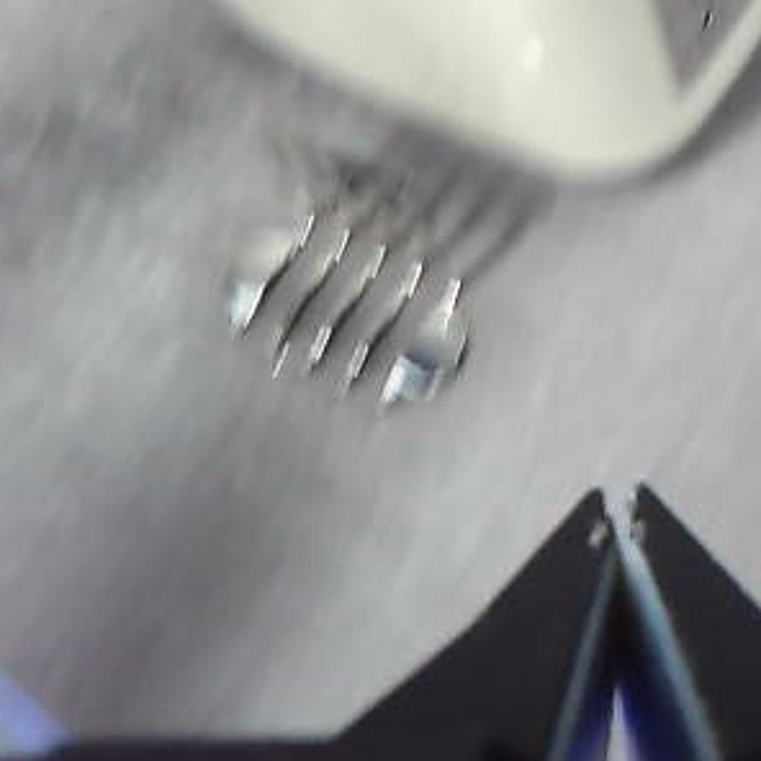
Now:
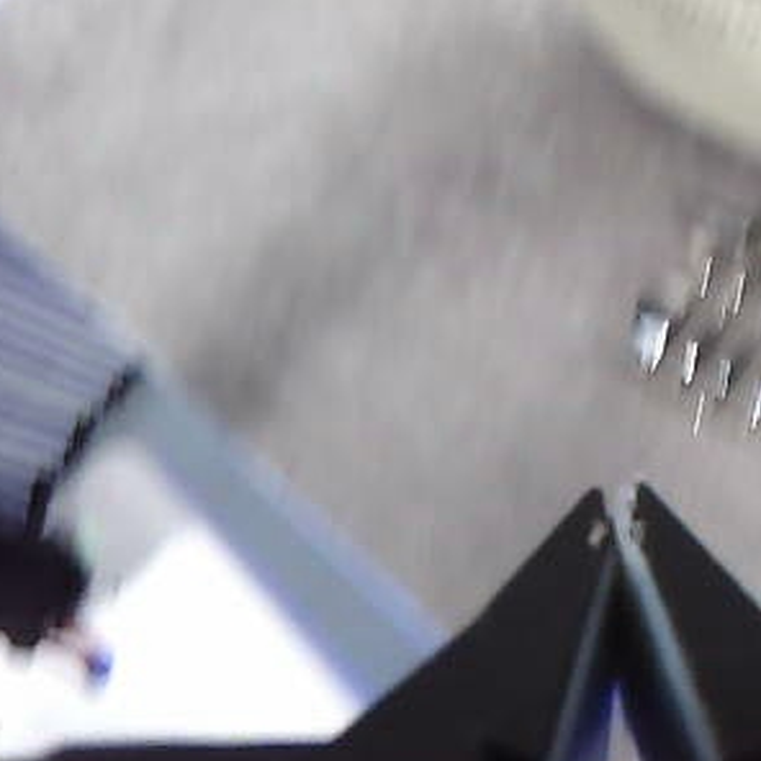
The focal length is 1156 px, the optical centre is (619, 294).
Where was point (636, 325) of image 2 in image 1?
[227, 283]
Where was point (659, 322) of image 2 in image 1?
[253, 279]
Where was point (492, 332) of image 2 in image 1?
[62, 300]
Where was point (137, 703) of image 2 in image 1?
out of view
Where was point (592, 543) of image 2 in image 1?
on the gripper
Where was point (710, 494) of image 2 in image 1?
[310, 455]
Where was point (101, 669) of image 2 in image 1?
out of view
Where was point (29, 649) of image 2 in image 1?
out of view
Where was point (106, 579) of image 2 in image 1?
out of view
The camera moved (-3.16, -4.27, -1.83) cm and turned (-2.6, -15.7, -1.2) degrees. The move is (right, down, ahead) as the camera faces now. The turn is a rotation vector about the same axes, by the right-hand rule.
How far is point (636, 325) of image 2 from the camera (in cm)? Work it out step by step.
Same point in image 1: (227, 283)
Lens distortion: small
Corrected for the turn = (227, 283) rotated by (2.6, 15.7, 1.2) degrees = (558, 228)
Parallax in y = 228 − 325 = -97 px
Pixels from centre = 228 − 294 = -66 px
Depth = (focal length × move down − pixels from centre × move ahead) / parallax = (1156 × (-4.27) − (-66) × (-1.83)) / (-97) = (-4936.12 − 120.78) / (-97) = -5056.9 / (-97) = 52.1 cm
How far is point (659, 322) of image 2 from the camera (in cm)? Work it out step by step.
Same point in image 1: (253, 279)
Lens distortion: small
Corrected for the turn = (253, 279) rotated by (2.6, 15.7, 1.2) degrees = (582, 224)
Parallax in y = 224 − 322 = -98 px
Pixels from centre = 224 − 294 = -70 px
Depth = (focal length × move down − pixels from centre × move ahead) / parallax = (1156 × (-4.27) − (-70) × (-1.83)) / (-98) = (-4936.12 − 128.1) / (-98) = -5064.22 / (-98) = 51.7 cm
